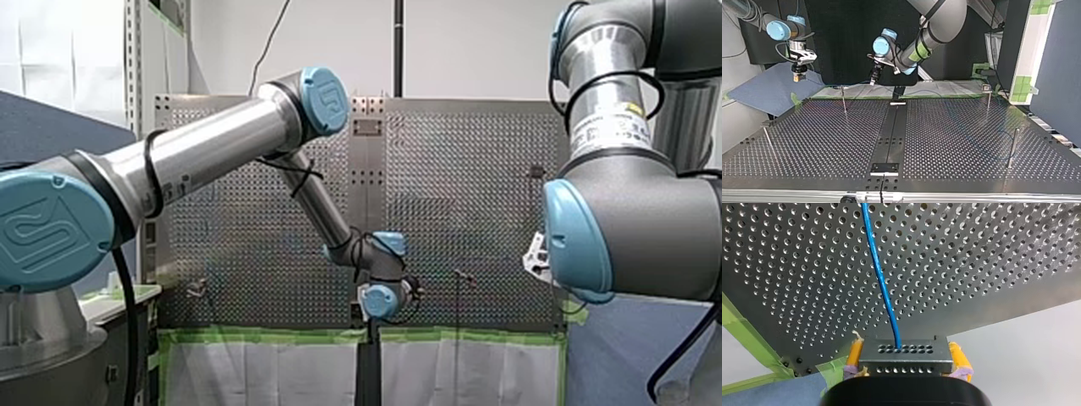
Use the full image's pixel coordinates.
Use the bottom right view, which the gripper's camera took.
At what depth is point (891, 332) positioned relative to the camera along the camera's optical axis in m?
0.428

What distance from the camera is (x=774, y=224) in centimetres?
31.3

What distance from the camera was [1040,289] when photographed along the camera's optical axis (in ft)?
1.230

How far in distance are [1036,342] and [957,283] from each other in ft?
0.638

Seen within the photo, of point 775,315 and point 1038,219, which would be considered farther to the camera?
point 775,315

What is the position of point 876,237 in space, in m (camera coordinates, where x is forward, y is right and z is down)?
(0.332, -0.034, -0.097)

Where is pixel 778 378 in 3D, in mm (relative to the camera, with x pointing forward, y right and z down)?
(497, -241, 130)

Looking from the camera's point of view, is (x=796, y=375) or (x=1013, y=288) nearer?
(x=1013, y=288)

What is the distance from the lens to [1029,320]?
41.7 cm

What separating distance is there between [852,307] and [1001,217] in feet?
0.792

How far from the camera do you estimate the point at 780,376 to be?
493 mm

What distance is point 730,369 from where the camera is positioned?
0.471m

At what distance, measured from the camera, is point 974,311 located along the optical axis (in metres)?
0.406

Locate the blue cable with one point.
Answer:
[880,279]

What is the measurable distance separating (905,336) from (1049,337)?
0.247m

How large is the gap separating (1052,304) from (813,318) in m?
0.374

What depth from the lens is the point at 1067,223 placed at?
313 mm
